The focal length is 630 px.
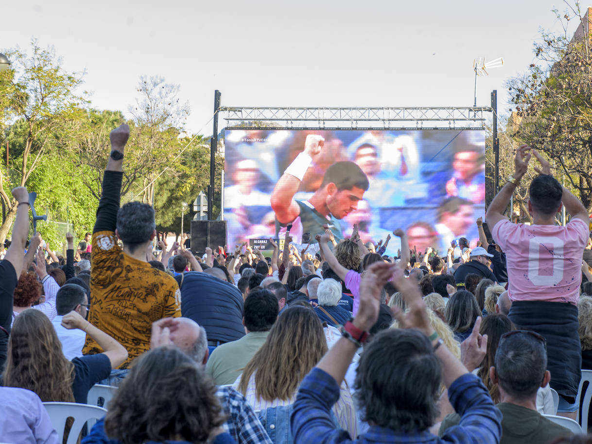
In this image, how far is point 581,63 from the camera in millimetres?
16208

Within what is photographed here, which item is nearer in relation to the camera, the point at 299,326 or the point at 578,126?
the point at 299,326

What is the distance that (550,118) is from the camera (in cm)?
1765

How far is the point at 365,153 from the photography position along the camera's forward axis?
22.2 meters

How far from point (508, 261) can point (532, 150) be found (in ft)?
2.13

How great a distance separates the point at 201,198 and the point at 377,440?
61.0ft

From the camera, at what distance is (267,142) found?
22.2 m

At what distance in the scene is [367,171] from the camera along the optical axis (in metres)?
22.1

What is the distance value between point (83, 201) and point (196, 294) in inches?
1161

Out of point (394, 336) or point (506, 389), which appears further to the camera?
point (506, 389)

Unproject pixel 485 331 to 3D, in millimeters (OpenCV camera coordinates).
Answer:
(1020, 588, 3382)

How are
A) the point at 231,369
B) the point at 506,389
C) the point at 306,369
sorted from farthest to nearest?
1. the point at 231,369
2. the point at 306,369
3. the point at 506,389

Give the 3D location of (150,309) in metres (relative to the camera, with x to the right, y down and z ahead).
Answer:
(-0.74, 0.44, 3.22)

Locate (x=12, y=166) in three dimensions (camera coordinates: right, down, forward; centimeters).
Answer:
(-1354, -266, 3043)

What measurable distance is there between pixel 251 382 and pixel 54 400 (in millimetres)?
935

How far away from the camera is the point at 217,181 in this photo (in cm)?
4087

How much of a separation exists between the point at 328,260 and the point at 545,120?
61.1 feet

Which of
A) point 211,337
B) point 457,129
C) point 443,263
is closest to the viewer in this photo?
point 211,337

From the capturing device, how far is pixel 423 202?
863 inches

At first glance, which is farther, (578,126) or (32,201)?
(578,126)

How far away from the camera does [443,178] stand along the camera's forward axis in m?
21.9

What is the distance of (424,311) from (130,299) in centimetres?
190

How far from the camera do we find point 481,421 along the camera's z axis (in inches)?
64.1
